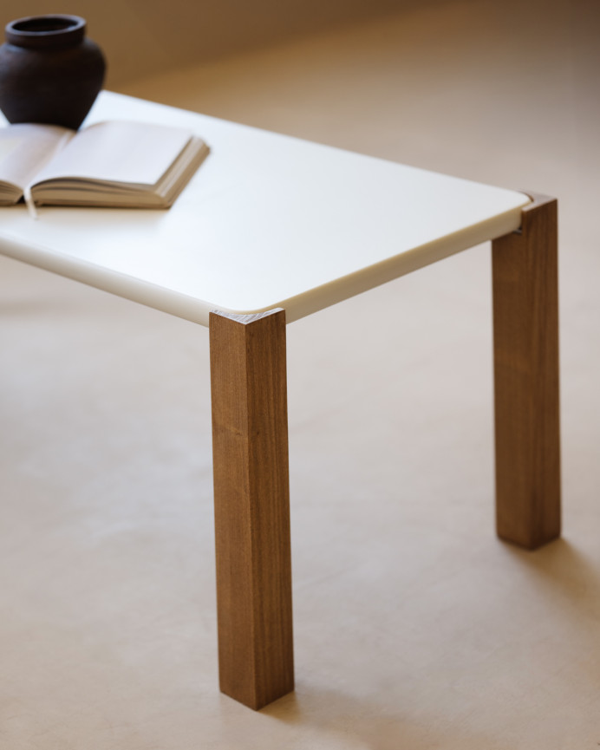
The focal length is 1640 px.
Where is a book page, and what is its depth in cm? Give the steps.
Pixel: (118, 153)
Edge pixels: (36, 176), (189, 140)
Size in the image = √((189 − 36)² + (176 − 140)²) = 157 px
Actual size ≈ 17.9 cm
Depth = focal length × actual size / size in the image = 1640 × 17.9 / 157 = 187.0 cm
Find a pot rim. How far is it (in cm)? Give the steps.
Pixel: (46, 30)
Edge pixels: (5, 33), (85, 29)
Size in the image = √((85 − 5)² + (33 − 29)²) = 80 px
Actual size ≈ 9.7 cm
Depth = focal length × actual size / size in the image = 1640 × 9.7 / 80 = 198.8 cm
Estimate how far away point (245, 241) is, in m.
1.692
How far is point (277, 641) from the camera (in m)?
1.627
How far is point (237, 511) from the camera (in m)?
1.576
